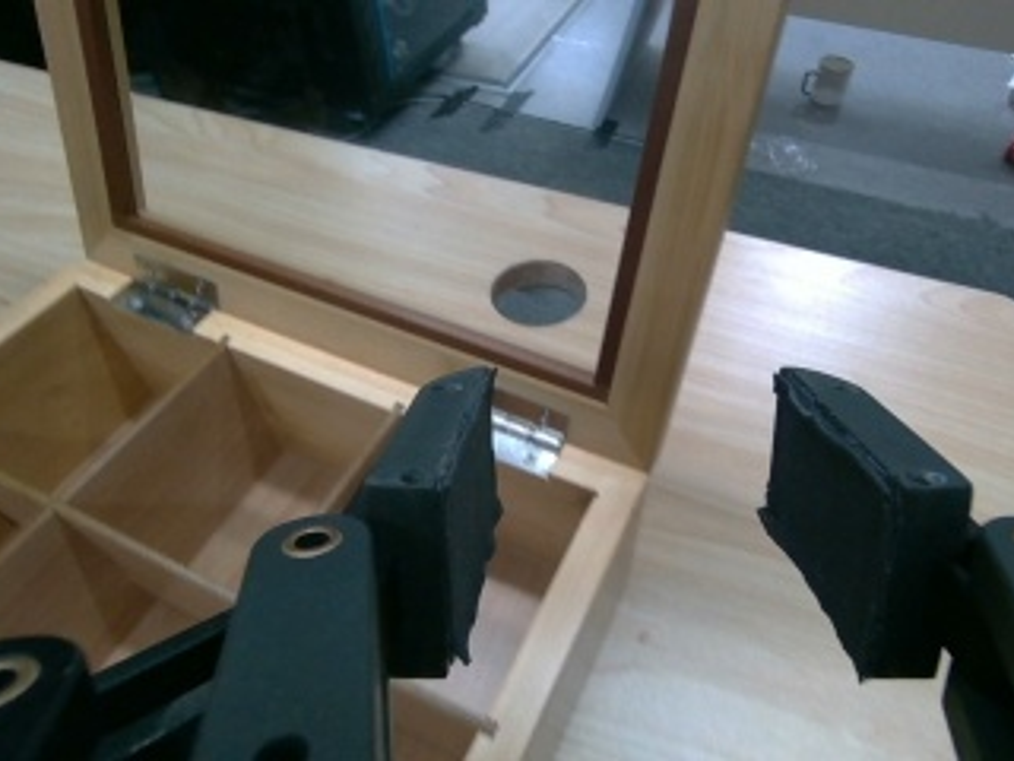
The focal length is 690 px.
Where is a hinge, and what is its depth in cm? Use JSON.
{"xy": [172, 296], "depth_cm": 24.5}
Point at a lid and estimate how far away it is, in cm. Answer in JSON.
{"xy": [359, 245], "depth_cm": 22.7}
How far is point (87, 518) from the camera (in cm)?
19.1
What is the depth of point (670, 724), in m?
0.228
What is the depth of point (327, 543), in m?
0.070
